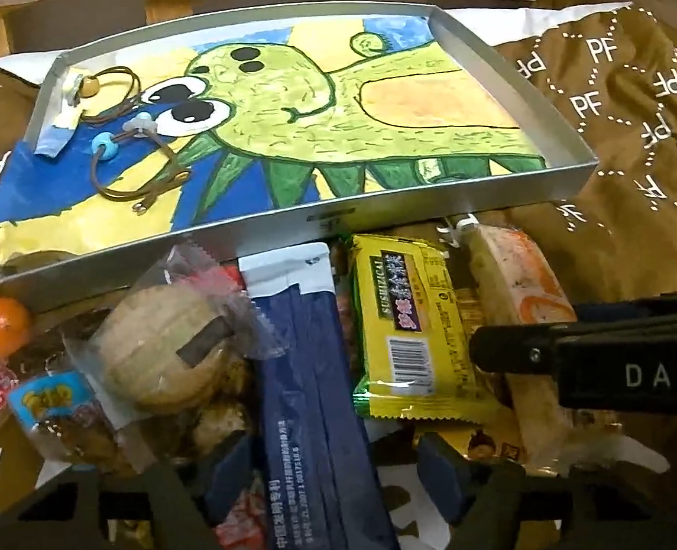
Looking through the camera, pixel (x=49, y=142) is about 239mm away.
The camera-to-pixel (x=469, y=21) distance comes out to 396mm.
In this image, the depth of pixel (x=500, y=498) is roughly 76mm.
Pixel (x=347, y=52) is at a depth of 348mm.
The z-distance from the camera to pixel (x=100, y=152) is 242mm.
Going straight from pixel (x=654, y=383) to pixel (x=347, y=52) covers 349mm.
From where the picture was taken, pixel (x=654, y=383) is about 88mm away.
